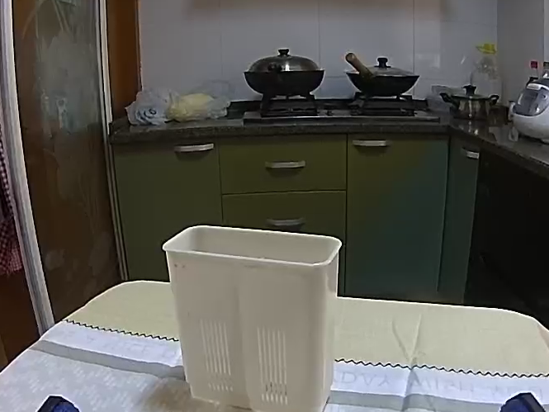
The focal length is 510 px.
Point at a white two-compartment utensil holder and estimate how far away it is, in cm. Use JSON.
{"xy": [256, 294], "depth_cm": 40.6}
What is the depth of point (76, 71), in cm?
150.1
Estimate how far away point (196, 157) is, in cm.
183.0
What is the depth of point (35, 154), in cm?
122.6
